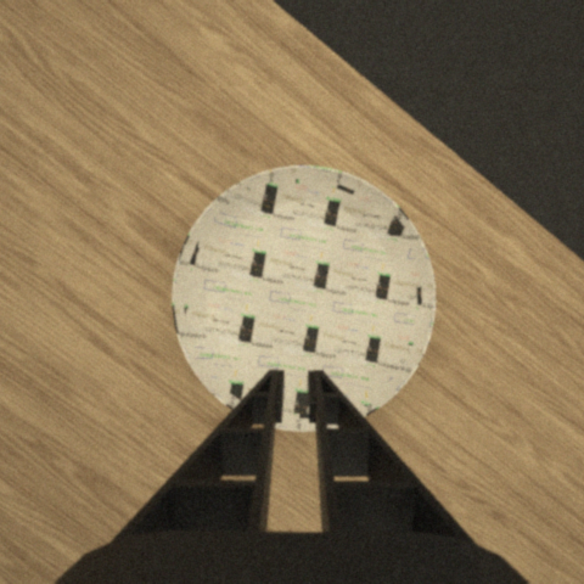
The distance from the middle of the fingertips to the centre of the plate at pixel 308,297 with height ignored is 1.8 inches.
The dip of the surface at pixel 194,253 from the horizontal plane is 48 degrees.
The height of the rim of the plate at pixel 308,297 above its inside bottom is 0.9 inches.
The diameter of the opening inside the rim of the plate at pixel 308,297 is 7.8 inches.
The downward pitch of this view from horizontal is 84 degrees.
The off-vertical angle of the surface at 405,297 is 53 degrees.
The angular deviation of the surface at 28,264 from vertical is 90 degrees.
